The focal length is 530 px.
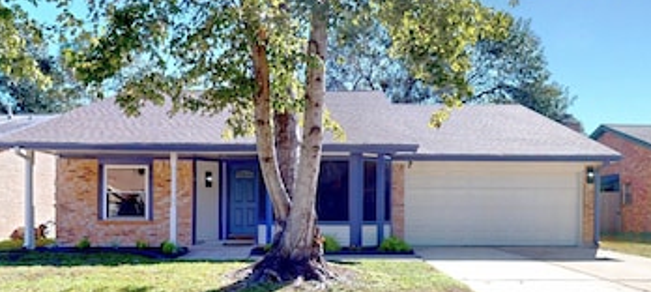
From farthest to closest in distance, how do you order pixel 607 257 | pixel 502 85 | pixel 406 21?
1. pixel 502 85
2. pixel 607 257
3. pixel 406 21

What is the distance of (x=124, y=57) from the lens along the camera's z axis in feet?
22.2

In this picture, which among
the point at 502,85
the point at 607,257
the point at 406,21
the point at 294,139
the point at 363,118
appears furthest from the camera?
the point at 502,85

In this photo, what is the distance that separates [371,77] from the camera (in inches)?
1149

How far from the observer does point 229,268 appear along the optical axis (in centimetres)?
918

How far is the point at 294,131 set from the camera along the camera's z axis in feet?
27.5

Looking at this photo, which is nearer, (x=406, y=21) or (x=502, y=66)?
(x=406, y=21)

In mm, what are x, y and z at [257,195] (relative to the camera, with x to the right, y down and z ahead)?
(-1792, 1308, 13917)

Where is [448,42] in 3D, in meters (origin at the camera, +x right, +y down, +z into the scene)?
(1.59, -1.35, 6.91)

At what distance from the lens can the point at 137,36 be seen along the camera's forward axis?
21.5 ft

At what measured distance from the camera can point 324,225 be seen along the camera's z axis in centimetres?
1252

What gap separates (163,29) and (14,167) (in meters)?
13.5

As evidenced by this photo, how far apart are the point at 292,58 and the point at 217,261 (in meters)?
5.06

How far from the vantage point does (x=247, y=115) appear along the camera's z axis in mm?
8636

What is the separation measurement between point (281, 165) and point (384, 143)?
402 cm

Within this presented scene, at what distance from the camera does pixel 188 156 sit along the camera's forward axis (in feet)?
42.0

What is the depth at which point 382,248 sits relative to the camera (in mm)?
11921

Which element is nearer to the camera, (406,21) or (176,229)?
(406,21)

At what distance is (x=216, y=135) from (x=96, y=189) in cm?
330

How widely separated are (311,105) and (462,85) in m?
2.11

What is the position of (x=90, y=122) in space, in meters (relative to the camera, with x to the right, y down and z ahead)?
(-5.75, -0.57, 13.01)

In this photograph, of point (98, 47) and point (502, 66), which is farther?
point (502, 66)

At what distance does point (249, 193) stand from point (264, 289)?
702 cm
